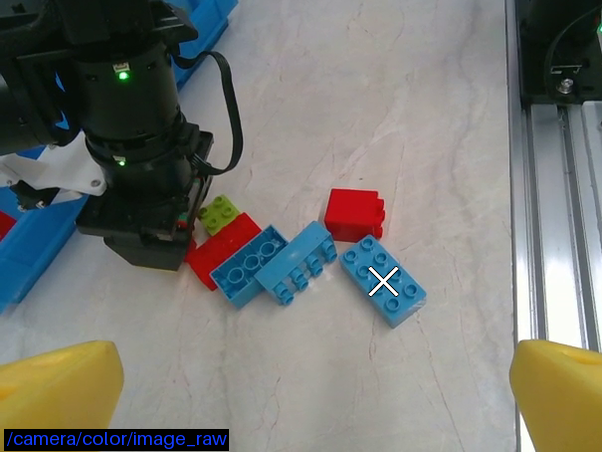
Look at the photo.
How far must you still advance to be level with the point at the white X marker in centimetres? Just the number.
16.2
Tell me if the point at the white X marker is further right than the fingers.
Yes
